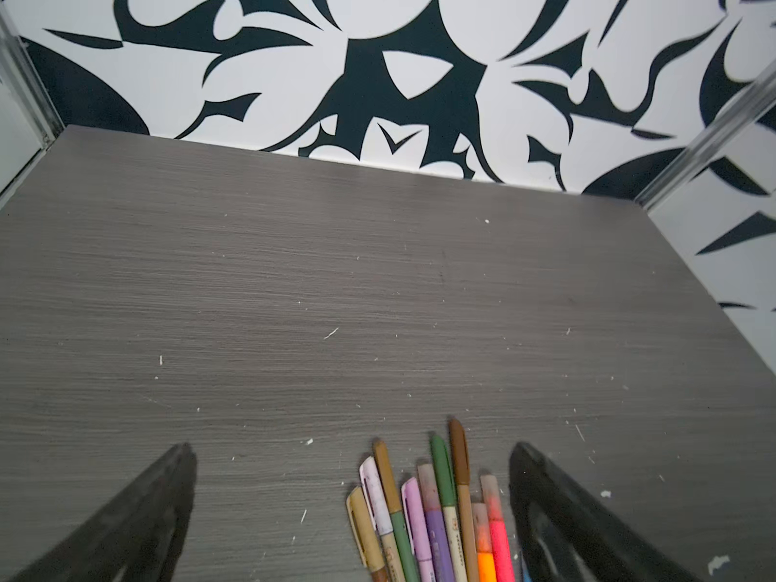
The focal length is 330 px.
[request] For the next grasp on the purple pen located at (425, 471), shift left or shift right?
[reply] Right
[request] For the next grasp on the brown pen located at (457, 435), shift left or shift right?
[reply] Right
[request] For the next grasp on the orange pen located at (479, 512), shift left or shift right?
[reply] Right
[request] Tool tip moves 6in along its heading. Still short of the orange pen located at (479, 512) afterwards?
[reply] Nope
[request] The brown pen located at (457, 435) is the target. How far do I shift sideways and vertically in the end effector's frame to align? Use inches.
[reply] Right 4.7in / down 8.1in
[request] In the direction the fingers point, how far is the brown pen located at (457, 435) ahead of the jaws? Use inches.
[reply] 7.0in
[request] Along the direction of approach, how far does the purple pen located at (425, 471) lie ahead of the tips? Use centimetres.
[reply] 14.5cm
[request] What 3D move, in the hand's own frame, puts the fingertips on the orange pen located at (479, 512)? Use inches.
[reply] Right 5.1in / down 9.3in / forward 4.7in
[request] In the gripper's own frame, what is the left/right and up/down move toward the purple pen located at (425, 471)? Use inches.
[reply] Right 3.1in / down 8.5in
